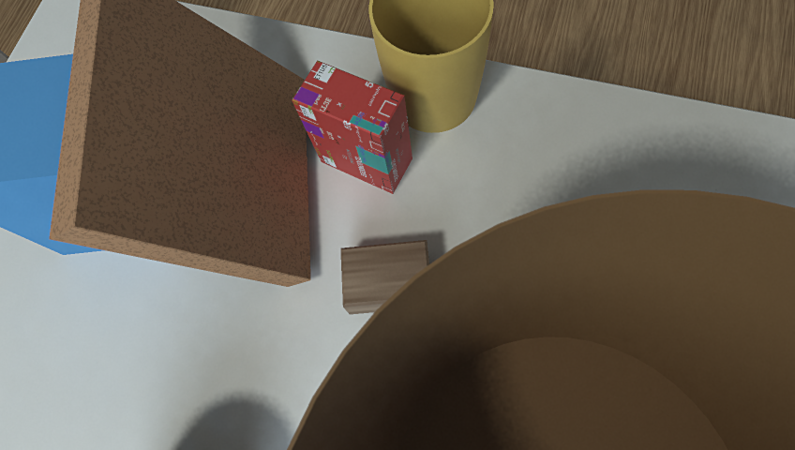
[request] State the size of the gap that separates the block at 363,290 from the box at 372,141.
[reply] Roughly 0.039 m.
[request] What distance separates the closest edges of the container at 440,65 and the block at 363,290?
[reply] Roughly 0.076 m.
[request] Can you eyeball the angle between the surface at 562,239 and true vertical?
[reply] Roughly 1°.
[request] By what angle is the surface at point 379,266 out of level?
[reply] Roughly 0°.
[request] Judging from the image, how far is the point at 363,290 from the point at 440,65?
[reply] Roughly 0.123 m.
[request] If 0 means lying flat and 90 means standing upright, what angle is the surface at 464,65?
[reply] Roughly 89°.
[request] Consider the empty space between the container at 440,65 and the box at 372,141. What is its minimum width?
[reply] Roughly 0.015 m.
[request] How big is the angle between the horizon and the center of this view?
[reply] Roughly 70°.
